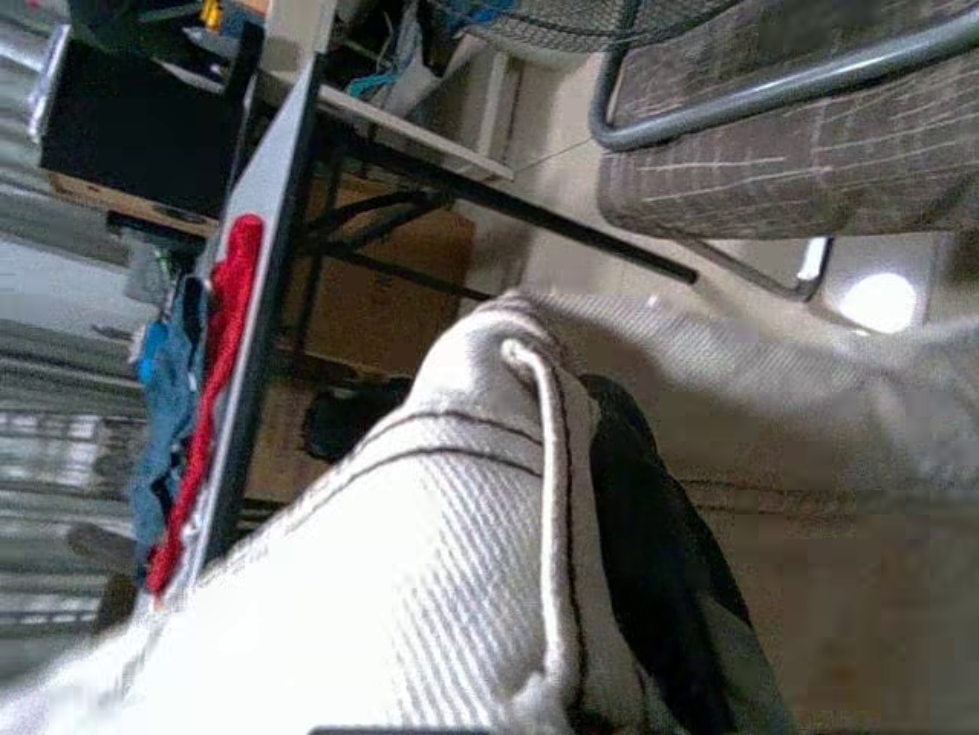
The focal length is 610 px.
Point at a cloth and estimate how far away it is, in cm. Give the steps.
Pixel: (233, 276)
Edges: (169, 579), (246, 215)
Apparent size = √((246 − 169)² + (579 − 215)²) = 372 px
Physical size ≈ 44.4 cm
Distance = focal length × physical size / apparent size = 610 × 44.4 / 372 = 72.8 cm
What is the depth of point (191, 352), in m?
0.757
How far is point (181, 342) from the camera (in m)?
0.784
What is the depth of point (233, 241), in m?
0.760
